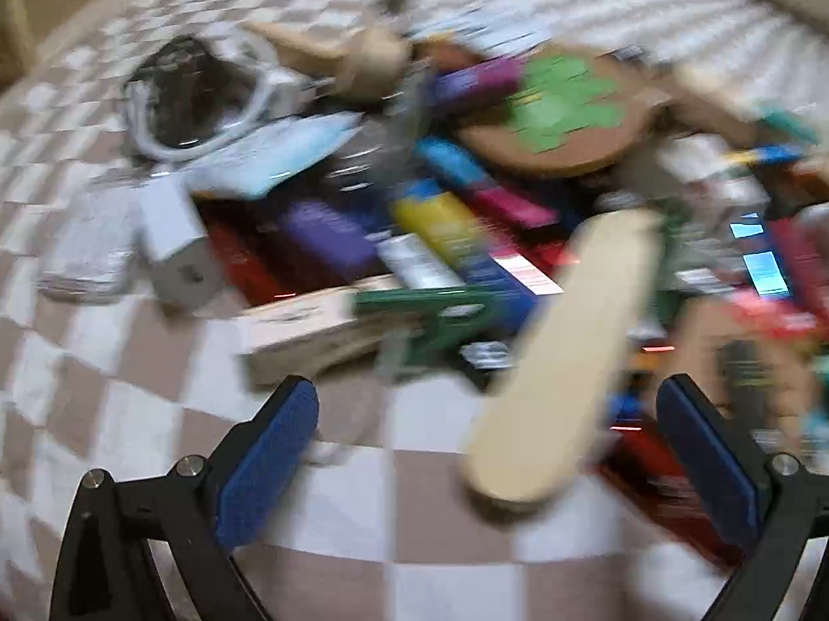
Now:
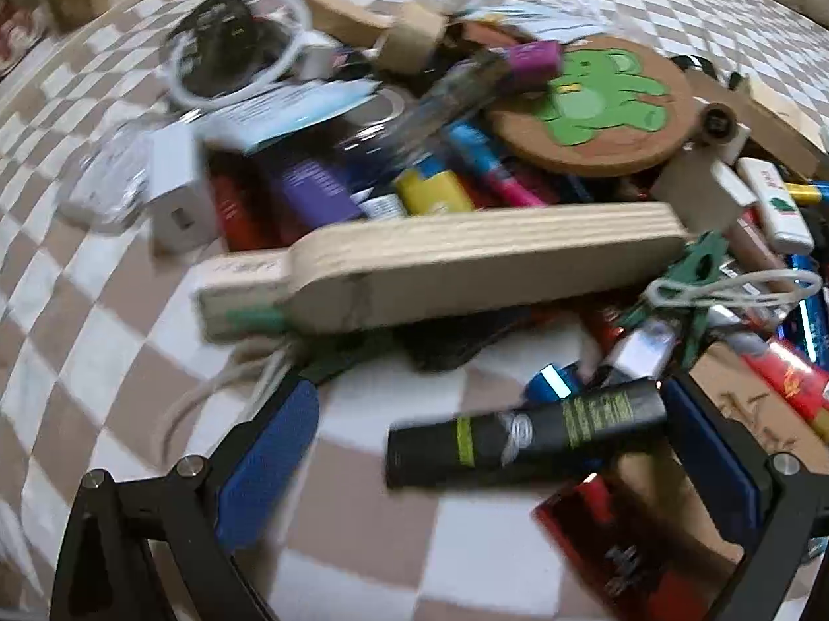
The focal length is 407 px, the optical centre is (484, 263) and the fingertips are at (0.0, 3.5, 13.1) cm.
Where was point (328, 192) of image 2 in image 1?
[338, 227]
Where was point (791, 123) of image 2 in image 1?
[728, 96]
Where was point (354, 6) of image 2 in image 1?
[301, 36]
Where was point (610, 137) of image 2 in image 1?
[577, 139]
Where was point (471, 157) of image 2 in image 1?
[451, 173]
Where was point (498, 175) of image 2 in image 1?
[482, 187]
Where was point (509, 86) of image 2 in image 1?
[477, 102]
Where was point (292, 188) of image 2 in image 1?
[296, 229]
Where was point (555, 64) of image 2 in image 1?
[516, 78]
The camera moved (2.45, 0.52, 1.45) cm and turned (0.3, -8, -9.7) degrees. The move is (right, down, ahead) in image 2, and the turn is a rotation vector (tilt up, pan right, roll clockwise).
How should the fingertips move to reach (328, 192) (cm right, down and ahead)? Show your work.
Match in image 1: (338, 227)
Lens distortion: small
With the camera's turn undone = (338, 227) rotated by (-0.3, 8, 9.7) degrees = (407, 212)
Parallax in x = 407 − 328 = 79 px
Pixels from centre = 407 − 484 = -77 px
Depth = (focal length × move right − pixels from centre × move ahead) ÷ parallax = (407 × 2.45 − (-77) × 1.45) ÷ 79 = (997.15 − (-111.65)) ÷ 79 = 1108.8 ÷ 79 = 14.0 cm
Right of the camera ≈ -5.8 cm
Down from the camera ≈ -2.6 cm
From the fingertips = (right, down, depth) − fingertips = (-5.8, -2.6, 14.0) − (0.0, 3.5, 13.1) = (-5.8, -6.1, 0.9) cm
Would closing now pinch that exact spot? no
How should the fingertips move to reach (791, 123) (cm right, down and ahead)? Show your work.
Match in image 1: (728, 96)
Lens distortion: too large to triangulate
Depth by eye ≈ 17.5 cm
Right of the camera ≈ 17.8 cm
Down from the camera ≈ -8.1 cm
From the fingertips = (right, down, depth) − fingertips = (17.8, -8.1, 17.5) − (0.0, 3.5, 13.1) = (17.8, -11.6, 4.4) cm
Would closing now pinch that exact spot? no
